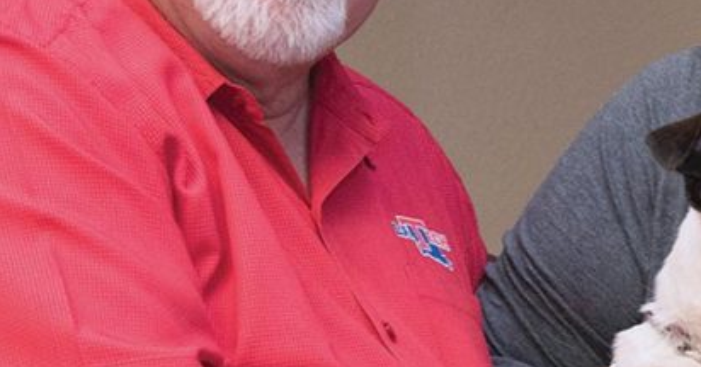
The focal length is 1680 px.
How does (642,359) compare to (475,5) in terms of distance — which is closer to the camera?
(642,359)

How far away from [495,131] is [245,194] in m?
2.18

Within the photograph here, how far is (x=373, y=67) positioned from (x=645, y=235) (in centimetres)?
162

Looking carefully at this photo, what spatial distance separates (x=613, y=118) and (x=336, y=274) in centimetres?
47

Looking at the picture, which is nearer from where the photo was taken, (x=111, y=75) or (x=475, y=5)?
(x=111, y=75)

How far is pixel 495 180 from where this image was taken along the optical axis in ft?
11.9

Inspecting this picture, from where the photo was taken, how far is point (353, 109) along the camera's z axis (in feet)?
5.81

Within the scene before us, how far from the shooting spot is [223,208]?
1474 millimetres

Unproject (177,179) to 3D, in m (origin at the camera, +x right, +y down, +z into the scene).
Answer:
(-0.14, 0.00, 1.43)

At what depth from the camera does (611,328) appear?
1.84 m

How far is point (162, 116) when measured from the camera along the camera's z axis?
4.74ft

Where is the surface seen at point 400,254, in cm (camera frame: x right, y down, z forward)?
(5, 7, 171)

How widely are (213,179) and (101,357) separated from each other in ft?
0.89

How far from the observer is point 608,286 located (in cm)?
182

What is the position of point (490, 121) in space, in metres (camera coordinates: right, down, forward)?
(0.30, -0.13, 3.61)

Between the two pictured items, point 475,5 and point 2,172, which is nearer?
point 2,172

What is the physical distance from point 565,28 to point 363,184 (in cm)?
208

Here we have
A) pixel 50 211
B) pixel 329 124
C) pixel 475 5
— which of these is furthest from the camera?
pixel 475 5

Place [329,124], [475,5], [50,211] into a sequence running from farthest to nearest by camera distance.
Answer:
[475,5]
[329,124]
[50,211]

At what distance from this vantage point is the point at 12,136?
134 centimetres

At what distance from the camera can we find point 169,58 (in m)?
1.52

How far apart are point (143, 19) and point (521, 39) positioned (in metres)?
2.11

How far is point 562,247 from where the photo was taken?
1.87 metres
